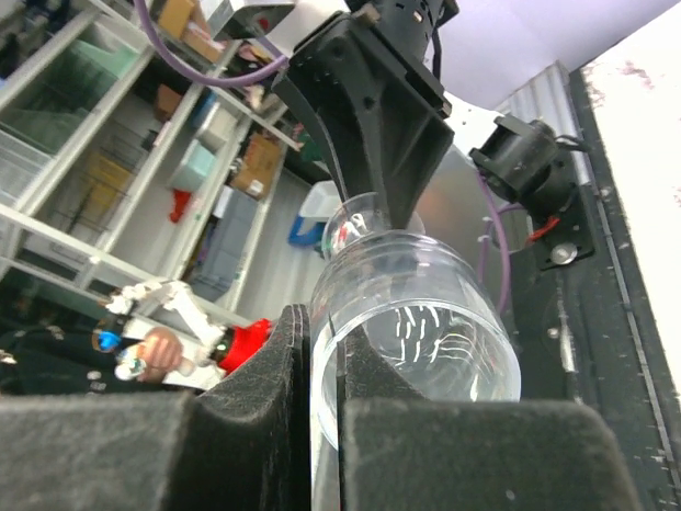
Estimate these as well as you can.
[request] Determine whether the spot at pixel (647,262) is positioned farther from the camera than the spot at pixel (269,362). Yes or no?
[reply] yes
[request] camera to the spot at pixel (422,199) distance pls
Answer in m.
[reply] 0.841m
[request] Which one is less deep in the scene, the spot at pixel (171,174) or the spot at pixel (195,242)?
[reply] the spot at pixel (195,242)
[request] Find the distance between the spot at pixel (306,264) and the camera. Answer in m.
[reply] 2.917m
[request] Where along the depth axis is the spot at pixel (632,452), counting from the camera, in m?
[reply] 0.374m
